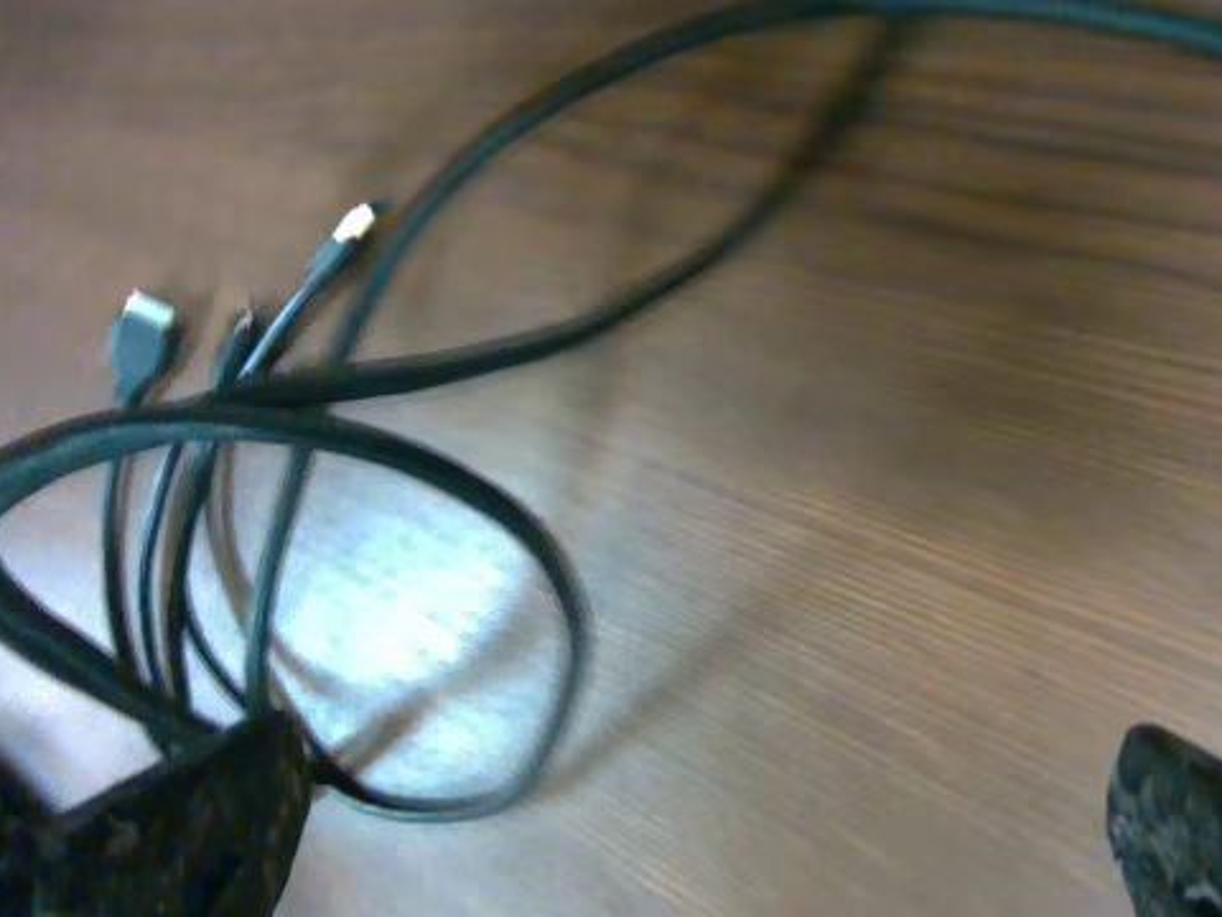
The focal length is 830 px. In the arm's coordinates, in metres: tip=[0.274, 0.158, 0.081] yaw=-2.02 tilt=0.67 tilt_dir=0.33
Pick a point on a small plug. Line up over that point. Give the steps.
Small plug: at (143, 342)
Spot straight below the gripper: (928, 635)
Gap right in the image ≈ -0.290 m
Gap up in the image ≈ 0.084 m
Image right, in the arm's axes = (cos(yaw), sin(yaw)) = (cos(-2.02), sin(-2.02)) = (-0.434, -0.901)
Image up, in the arm's axes = (-sin(yaw), cos(yaw)) = (0.901, -0.434)
Move = gap right · image right + gap up · image up = -0.290 · (-0.434, -0.901) + 0.084 · (0.901, -0.434) = (0.202, 0.225) m
Goal = tip + move = (0.274, 0.158) + (0.202, 0.225) = (0.476, 0.383) m
Length of the move = √(0.202² + 0.225²) = 0.302 m
Lined up before the move (within 0.02 m)? 0.302 ≥ 0.02, so no
